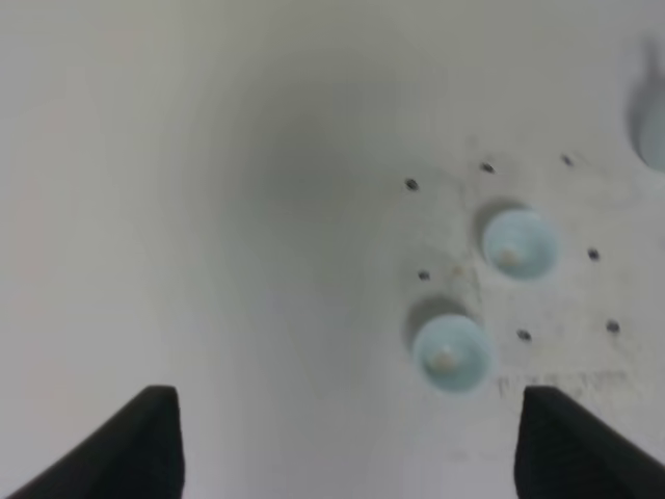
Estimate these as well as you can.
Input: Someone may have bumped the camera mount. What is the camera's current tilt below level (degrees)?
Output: approx. 75°
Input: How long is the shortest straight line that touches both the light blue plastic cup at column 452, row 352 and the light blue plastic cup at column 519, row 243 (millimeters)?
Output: approx. 52 mm
